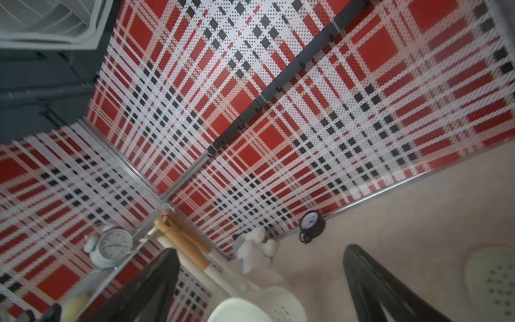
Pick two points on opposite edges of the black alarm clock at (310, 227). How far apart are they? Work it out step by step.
Real span ≈ 8.2 cm
Endpoints: (302, 217), (316, 236)
Span in pixels = √((316 − 302)² + (236 − 217)²) = 24 px
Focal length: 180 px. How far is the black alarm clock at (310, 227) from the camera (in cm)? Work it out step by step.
Depth = focal length × real span ÷ span in pixels = 180 × 8.2 ÷ 24 = 61.5 cm
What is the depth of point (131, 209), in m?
0.803
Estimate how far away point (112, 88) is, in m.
0.715
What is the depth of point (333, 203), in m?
0.698
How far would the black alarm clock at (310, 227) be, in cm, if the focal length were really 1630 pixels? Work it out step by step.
Depth = focal length × real span ÷ span in pixels = 1630 × 8.2 ÷ 24 = 556.9 cm
